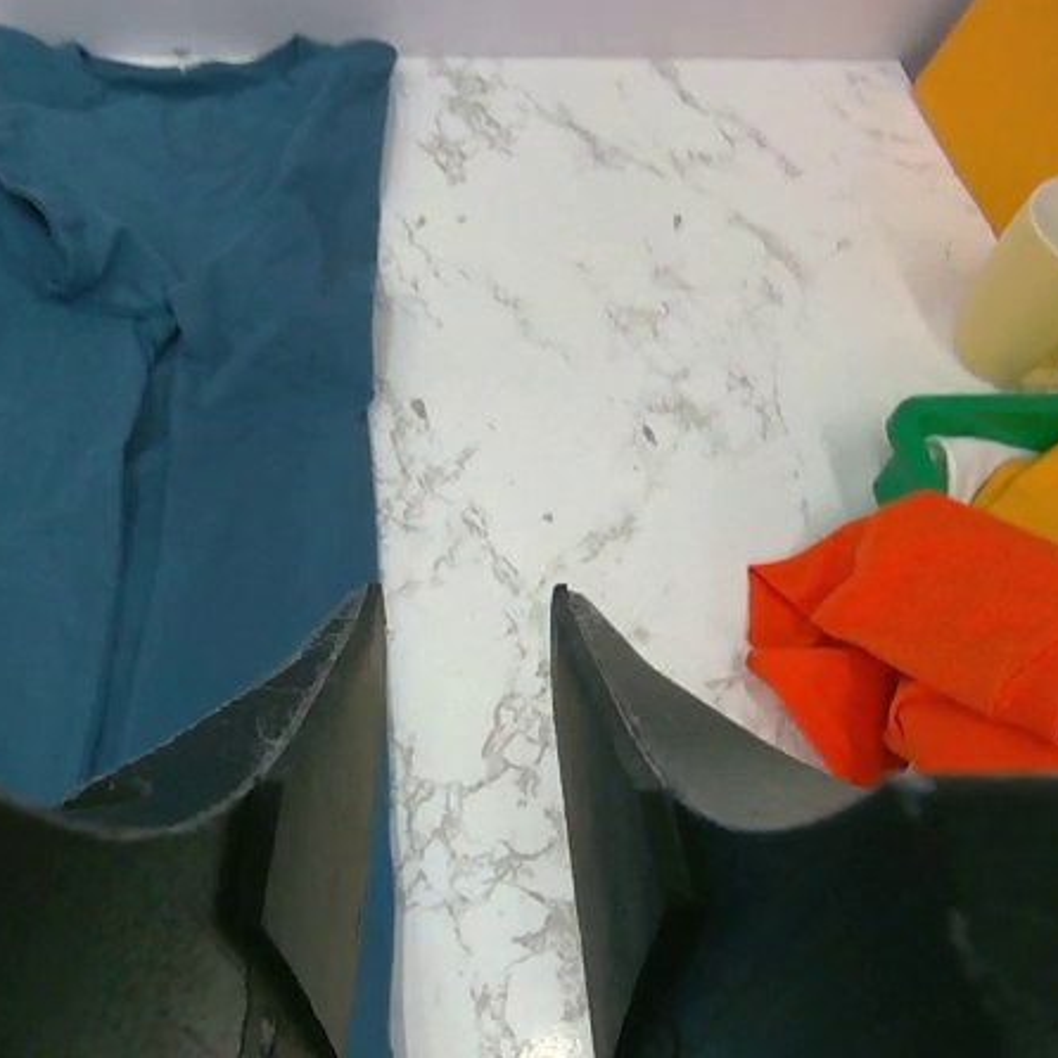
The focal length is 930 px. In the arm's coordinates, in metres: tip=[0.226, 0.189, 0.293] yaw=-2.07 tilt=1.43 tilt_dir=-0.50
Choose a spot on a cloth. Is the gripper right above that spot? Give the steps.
Cloth: pixel (126, 518)
Going straight down, the gripper lands at: (439, 902)
Gap right in the picture ≈ -0.158 m
Gap up in the picture ≈ 0.172 m
Picture right, in the arm's axes = (cos(yaw), sin(yaw)) = (cos(-2.07), sin(-2.07)) = (-0.479, -0.878)
Picture up, in the arm's axes = (-sin(yaw), cos(yaw)) = (0.878, -0.479)
Move = gap right × picture right + gap up × picture up = -0.158 × (-0.479, -0.878) + 0.172 × (0.878, -0.479) = (0.227, 0.056) m
Target = tip + move = (0.226, 0.189) + (0.227, 0.056) = (0.453, 0.245) m
Distance to move = √(0.227² + 0.056²) = 0.234 m
Lined up (within 0.02 m)? 0.234 ≥ 0.02, so no
